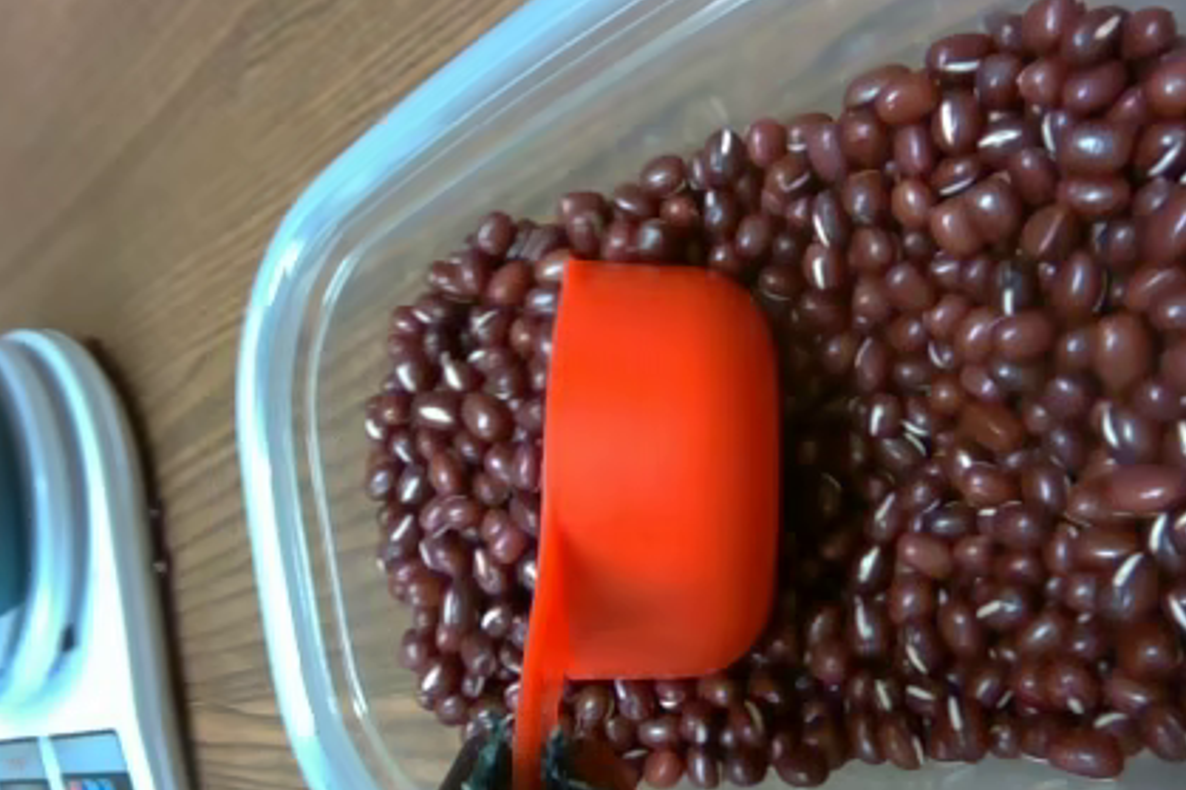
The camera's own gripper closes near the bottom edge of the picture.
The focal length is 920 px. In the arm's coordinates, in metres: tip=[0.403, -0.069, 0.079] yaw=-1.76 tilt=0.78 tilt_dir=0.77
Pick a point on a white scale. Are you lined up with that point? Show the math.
White scale: pixel (75, 717)
Where the gripper would land if lowered straight down: (771, 689)
Offset right in the picture ≈ -0.289 m
Offset up in the picture ≈ -0.069 m
Picture right, in the arm's axes = (cos(yaw), sin(yaw)) = (cos(-1.76), sin(-1.76)) = (-0.188, -0.982)
Picture up, in the arm's axes = (-sin(yaw), cos(yaw)) = (0.982, -0.188)
Move = offset right · picture right + offset up · picture up = -0.289 · (-0.188, -0.982) + (-0.069) · (0.982, -0.188) = (-0.013, 0.297) m
Target = tip + move = (0.403, -0.069) + (-0.013, 0.297) = (0.390, 0.228) m
Length of the move = √((-0.013)² + 0.297²) = 0.297 m
Lined up (within 0.02 m)? 0.297 ≥ 0.02, so no
